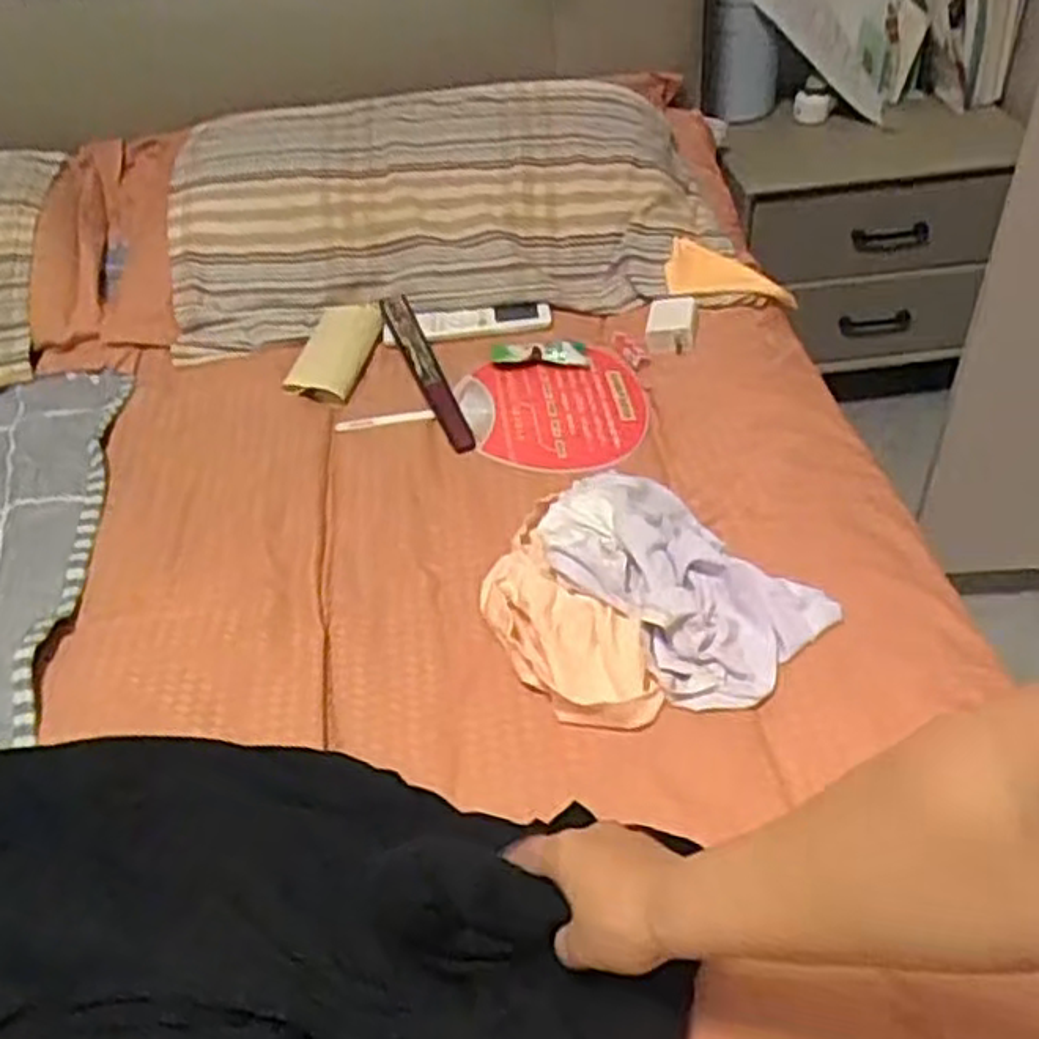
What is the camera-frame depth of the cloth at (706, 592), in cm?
80.6
